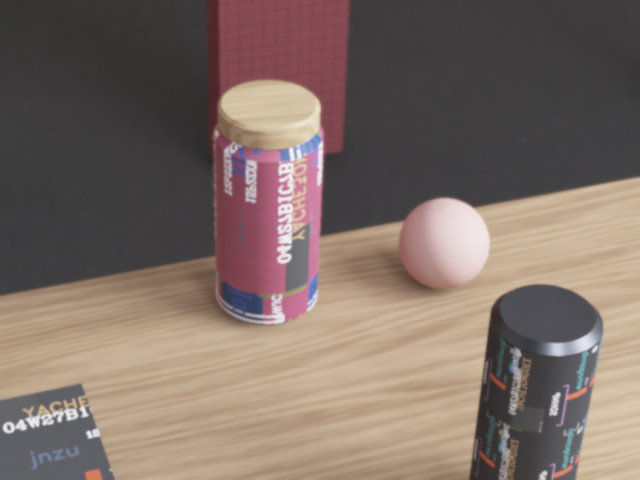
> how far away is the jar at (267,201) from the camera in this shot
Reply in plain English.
Roughly 0.80m from the viewpoint.
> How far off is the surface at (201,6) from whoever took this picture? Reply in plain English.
Looks like 3.21m.
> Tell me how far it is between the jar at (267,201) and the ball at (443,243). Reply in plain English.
My estimate is 0.12m.
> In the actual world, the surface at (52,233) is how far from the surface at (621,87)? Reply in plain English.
Close to 1.25m.
